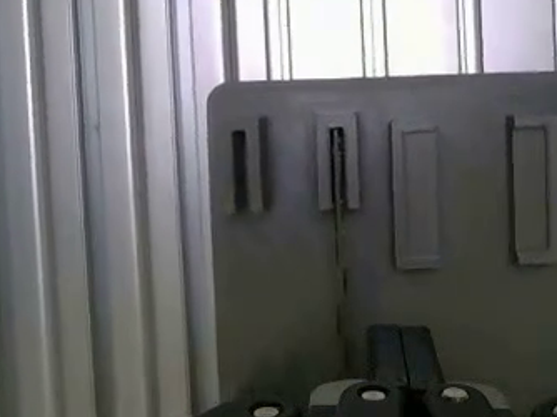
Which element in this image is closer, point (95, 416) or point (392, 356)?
point (392, 356)

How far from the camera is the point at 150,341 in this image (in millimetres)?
286

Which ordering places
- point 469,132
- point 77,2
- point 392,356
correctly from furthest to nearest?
point 77,2 > point 469,132 > point 392,356

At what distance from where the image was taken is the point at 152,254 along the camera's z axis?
28.3 cm

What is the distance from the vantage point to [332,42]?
0.868ft

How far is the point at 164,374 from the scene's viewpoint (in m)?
0.287

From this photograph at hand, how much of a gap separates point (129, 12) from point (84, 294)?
0.388 feet

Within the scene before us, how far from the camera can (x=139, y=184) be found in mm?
280

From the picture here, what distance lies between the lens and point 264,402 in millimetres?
109

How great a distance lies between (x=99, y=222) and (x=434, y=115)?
0.477 ft

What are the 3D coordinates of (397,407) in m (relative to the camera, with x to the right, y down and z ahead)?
(0.019, 0.032, 0.107)

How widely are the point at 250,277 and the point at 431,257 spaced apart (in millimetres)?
72

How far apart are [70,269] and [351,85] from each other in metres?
0.139

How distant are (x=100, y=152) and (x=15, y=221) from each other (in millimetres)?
45

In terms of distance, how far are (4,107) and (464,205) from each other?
19.3 centimetres

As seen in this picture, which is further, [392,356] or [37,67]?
[37,67]

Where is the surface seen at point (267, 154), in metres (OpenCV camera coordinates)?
(-0.004, -0.021, 0.257)

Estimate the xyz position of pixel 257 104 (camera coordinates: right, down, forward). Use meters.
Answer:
(-0.008, -0.042, 0.263)

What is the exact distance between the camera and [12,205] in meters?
0.285

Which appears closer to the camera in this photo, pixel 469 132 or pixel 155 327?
pixel 469 132

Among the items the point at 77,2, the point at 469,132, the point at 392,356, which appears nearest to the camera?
the point at 392,356

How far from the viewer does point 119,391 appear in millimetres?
290

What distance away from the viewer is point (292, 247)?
10.51 inches
